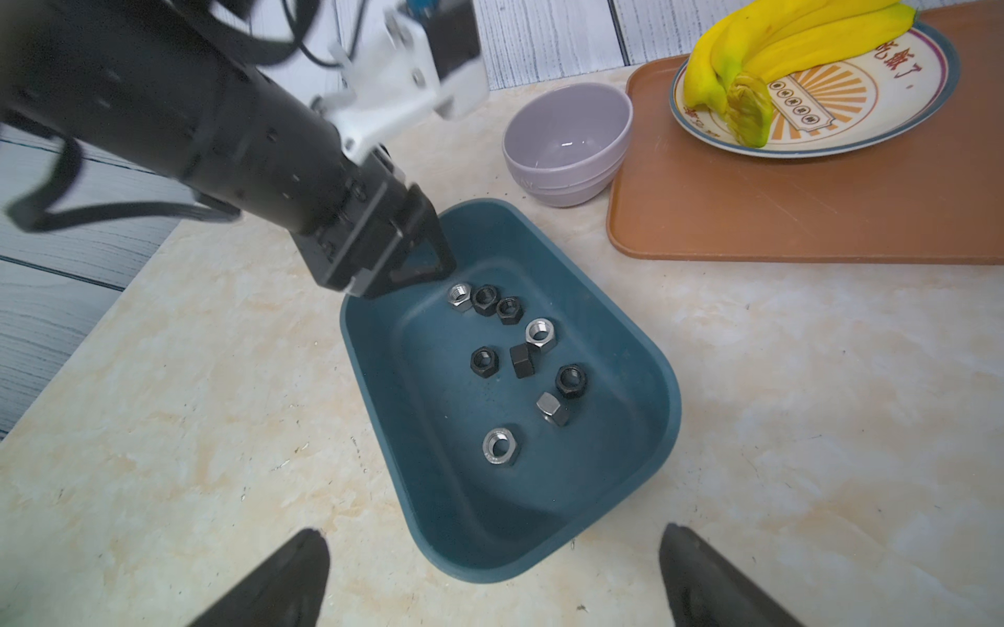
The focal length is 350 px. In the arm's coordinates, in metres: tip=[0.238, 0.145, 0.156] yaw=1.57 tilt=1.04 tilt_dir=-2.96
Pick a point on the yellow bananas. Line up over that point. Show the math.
Yellow bananas: pixel (789, 39)
Where the gripper would land: (550, 548)
Error right in the picture ≈ 0.224 m
Error up in the picture ≈ 0.343 m
Picture right, in the arm's axes = (cos(yaw), sin(yaw)) = (cos(1.57), sin(1.57)) = (0.001, 1.000)
Picture up, in the arm's axes = (-sin(yaw), cos(yaw)) = (-1.000, 0.001)
Move = error right × picture right + error up × picture up = 0.224 × (0.001, 1.000) + 0.343 × (-1.000, 0.001) = (-0.343, 0.224) m
New position = tip + move = (0.238, 0.145) + (-0.343, 0.224) = (-0.105, 0.369) m
Length of the move = √((-0.343)² + 0.224²) = 0.410 m
Already lined up (within 0.02 m)? 0.410 ≥ 0.02, so no
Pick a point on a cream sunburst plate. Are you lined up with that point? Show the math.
Cream sunburst plate: pixel (847, 125)
Where the gripper would land: (550, 548)
Error right in the picture ≈ 0.248 m
Error up in the picture ≈ 0.270 m
Picture right, in the arm's axes = (cos(yaw), sin(yaw)) = (cos(1.57), sin(1.57)) = (0.001, 1.000)
Picture up, in the arm's axes = (-sin(yaw), cos(yaw)) = (-1.000, 0.001)
Move = error right × picture right + error up × picture up = 0.248 × (0.001, 1.000) + 0.270 × (-1.000, 0.001) = (-0.270, 0.248) m
New position = tip + move = (0.238, 0.145) + (-0.270, 0.248) = (-0.032, 0.393) m
Length of the move = √((-0.270)² + 0.248²) = 0.367 m
Lined up (within 0.02 m)? 0.367 ≥ 0.02, so no
